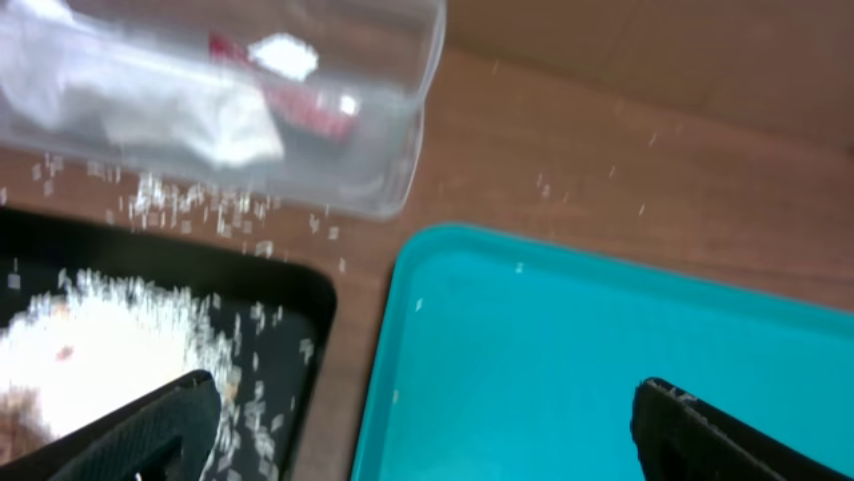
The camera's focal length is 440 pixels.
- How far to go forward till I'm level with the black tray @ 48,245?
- I'd say 6 inches.
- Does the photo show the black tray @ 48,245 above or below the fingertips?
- The black tray @ 48,245 appears above the fingertips in the photo.
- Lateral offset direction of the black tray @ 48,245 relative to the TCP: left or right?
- Left, judging by the image.
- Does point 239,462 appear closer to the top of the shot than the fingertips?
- No.
